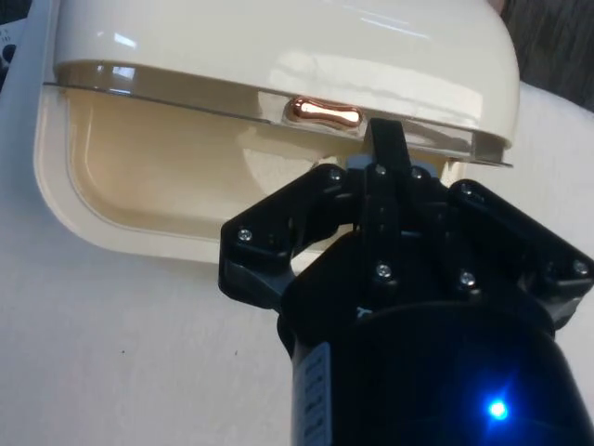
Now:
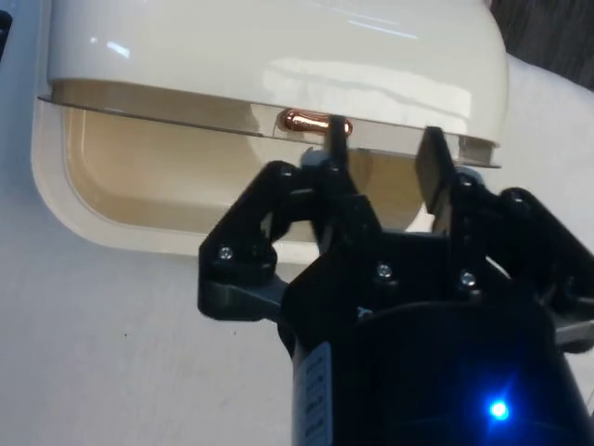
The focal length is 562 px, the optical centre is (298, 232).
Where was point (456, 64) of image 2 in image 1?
[467, 63]
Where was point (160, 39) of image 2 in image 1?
[170, 24]
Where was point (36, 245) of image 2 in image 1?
[34, 256]
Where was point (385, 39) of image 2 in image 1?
[396, 35]
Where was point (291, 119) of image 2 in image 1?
[300, 106]
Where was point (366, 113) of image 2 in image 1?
[376, 104]
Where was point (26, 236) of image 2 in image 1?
[24, 246]
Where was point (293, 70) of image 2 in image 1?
[304, 60]
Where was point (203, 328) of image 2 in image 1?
[202, 346]
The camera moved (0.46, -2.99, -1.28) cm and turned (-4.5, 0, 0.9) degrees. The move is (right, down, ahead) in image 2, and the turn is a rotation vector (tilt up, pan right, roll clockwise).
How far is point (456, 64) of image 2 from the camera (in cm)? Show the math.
Same point in image 1: (467, 63)
Lens distortion: small
Without the rotation = (467, 63) rotated by (4.5, 0, -0.9) degrees = (469, 11)
Shift in y = 11 − 64 = -53 px
Pixels from centre = 11 − 232 = -221 px
Depth = (focal length × move down − pixels from centre × move ahead) ÷ shift = (562 × (-2.99) − (-221) × (-1.28)) ÷ (-53) = (-1680.38 − 282.88) ÷ (-53) = -1963.26 ÷ (-53) = 37.0 cm
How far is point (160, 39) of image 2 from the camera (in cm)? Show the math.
Same point in image 1: (170, 24)
Lens distortion: small
Without the rotation = (170, 24) rotated by (4.5, 0, -0.9) degrees = (162, -26)
Shift in y = -26 − 39 = -65 px
Pixels from centre = -26 − 232 = -258 px
Depth = (focal length × move down − pixels from centre × move ahead) ÷ shift = (562 × (-2.99) − (-258) × (-1.28)) ÷ (-65) = (-1680.38 − 330.24) ÷ (-65) = -2010.62 ÷ (-65) = 30.9 cm
